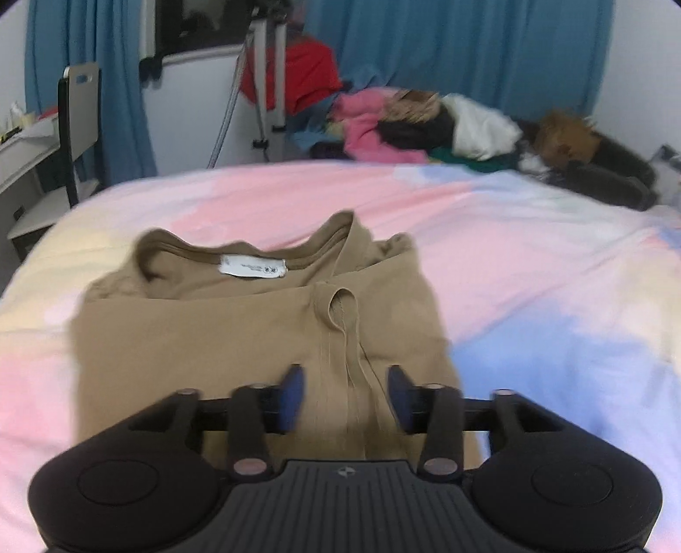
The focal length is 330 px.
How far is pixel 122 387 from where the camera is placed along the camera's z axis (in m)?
0.133

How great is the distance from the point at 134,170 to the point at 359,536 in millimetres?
1800

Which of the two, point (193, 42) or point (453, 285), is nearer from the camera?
point (453, 285)

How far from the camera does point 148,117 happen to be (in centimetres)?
133.4

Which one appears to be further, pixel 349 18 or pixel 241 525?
pixel 349 18

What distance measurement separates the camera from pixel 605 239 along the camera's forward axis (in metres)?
0.354

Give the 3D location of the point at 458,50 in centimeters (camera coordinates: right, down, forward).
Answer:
(57.2, -113.9, 129.7)

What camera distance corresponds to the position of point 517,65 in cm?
132.8

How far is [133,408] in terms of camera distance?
12.7 centimetres

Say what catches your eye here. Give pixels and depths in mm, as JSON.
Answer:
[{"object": "tan T-shirt", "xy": [256, 330], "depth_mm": 162}, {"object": "pastel bedspread", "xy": [540, 261], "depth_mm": 290}]

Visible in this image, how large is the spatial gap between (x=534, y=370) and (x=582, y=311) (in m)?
0.103

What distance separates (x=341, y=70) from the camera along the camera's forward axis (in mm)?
1288

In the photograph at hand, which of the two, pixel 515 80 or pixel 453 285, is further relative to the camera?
pixel 515 80

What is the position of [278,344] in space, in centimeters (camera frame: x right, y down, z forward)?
(-3.0, 3.3, 15.7)

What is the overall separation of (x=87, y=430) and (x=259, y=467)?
0.455ft

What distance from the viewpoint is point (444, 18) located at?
1.180 meters

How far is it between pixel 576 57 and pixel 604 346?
2.105 metres

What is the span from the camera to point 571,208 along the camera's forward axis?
1.345ft
